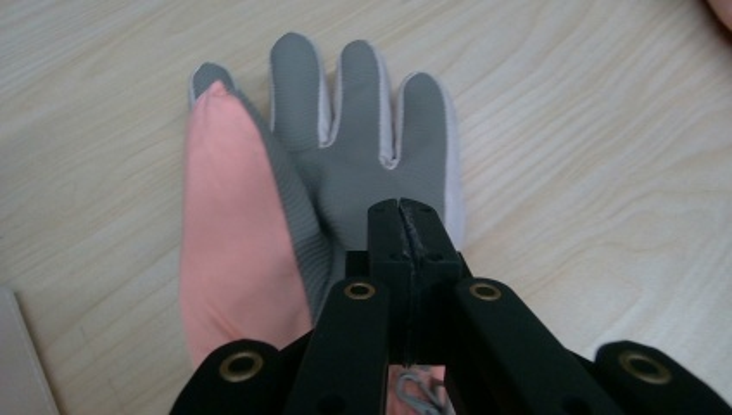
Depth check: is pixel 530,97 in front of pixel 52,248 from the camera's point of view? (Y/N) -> N
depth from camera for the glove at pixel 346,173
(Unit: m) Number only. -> 0.144
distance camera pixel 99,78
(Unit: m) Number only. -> 0.200
